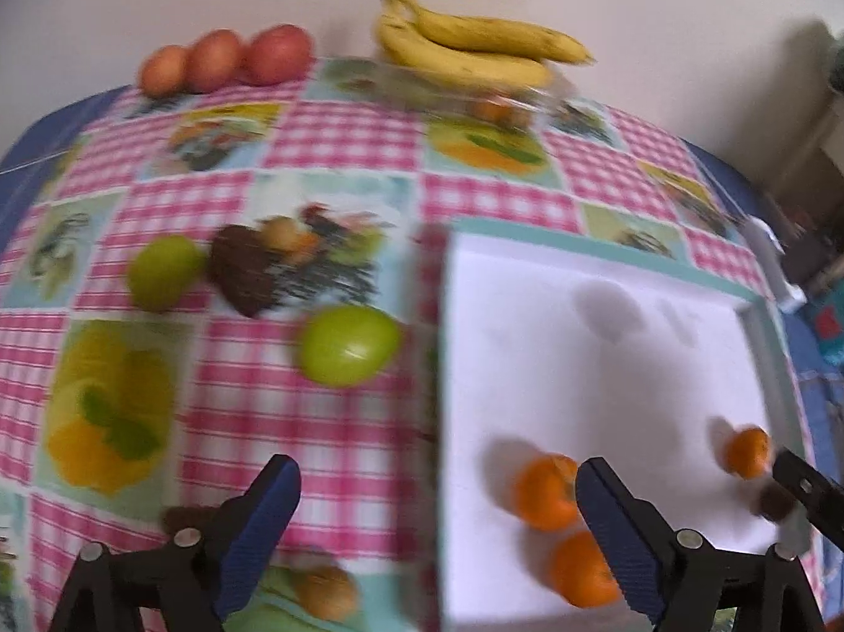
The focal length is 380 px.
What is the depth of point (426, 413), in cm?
19.2
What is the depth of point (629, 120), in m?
0.395
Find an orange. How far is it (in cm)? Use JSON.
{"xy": [543, 488], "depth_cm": 15.2}
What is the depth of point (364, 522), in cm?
16.3
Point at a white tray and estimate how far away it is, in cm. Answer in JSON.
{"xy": [581, 348], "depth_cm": 22.1}
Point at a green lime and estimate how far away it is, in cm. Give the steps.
Location: (347, 342)
Edges: (297, 346), (399, 346)
Apparent span = 399 - 297 = 102 px
True span: about 4.8 cm
Distance from the camera = focal length * true span / apparent span = 380 * 4.8 / 102 = 17.9 cm
